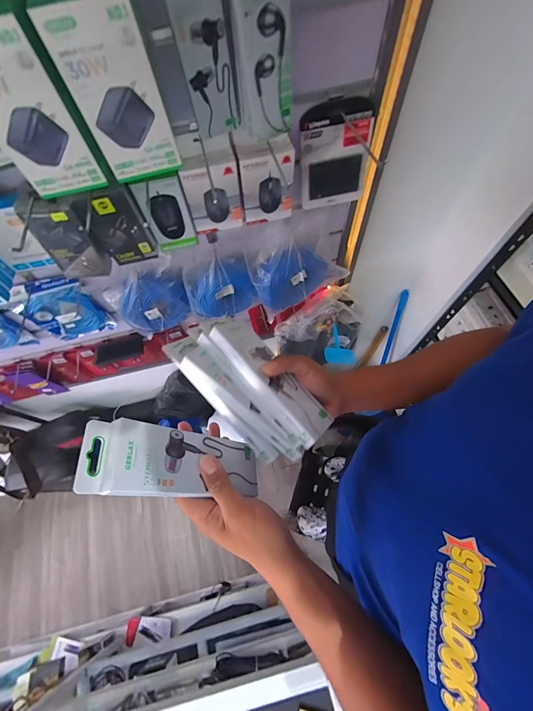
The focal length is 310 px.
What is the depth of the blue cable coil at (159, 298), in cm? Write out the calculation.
Opposite edges: (119, 306), (190, 306)
Actual size ≈ 17.3 cm
Size in the image = 190 - 119 = 71 px
Distance from the camera = focal length × actual size / size in the image = 310 × 17.3 / 71 = 75.5 cm
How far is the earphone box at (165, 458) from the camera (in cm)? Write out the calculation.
Opposite edges: (79, 456), (256, 463)
Actual size ≈ 18.3 cm
Size in the image = √((256 - 79)² + (463 - 456)²) = 177 px
Distance from the camera = focal length × actual size / size in the image = 310 × 18.3 / 177 = 32.1 cm
